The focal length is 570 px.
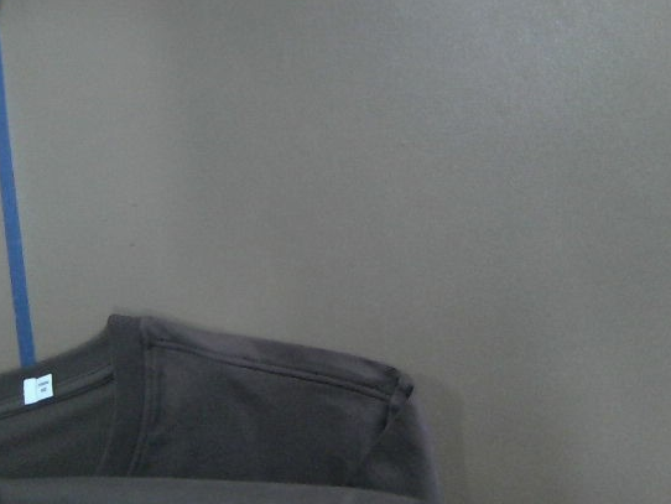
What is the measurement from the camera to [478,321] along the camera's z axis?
25.7cm

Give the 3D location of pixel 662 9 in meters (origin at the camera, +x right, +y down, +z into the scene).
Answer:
(0.144, -0.107, 0.247)

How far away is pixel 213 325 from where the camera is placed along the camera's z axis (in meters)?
0.290

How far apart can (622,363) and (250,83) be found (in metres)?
0.219

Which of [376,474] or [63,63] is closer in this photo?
[376,474]

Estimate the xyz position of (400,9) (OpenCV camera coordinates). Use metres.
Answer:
(0.032, -0.119, 0.278)

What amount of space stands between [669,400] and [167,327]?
0.232 metres

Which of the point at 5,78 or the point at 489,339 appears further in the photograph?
the point at 5,78

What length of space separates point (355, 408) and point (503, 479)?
0.071m

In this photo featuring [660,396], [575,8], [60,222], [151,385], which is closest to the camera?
[660,396]

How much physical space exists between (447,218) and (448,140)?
0.037m

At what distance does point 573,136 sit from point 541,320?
83 millimetres

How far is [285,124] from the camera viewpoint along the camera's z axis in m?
0.288

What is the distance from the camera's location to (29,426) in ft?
1.021

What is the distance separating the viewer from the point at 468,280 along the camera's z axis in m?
0.260

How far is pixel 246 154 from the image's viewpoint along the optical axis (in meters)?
0.292

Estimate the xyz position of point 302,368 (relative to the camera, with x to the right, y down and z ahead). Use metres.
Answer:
(-0.016, 0.055, 0.274)

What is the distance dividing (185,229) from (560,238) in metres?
0.183

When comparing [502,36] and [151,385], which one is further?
[151,385]

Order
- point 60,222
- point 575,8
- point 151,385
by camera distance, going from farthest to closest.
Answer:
point 60,222 > point 151,385 > point 575,8

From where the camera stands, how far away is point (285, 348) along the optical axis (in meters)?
0.278

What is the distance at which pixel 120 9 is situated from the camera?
0.319 m

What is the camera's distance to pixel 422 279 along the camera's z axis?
26.5cm
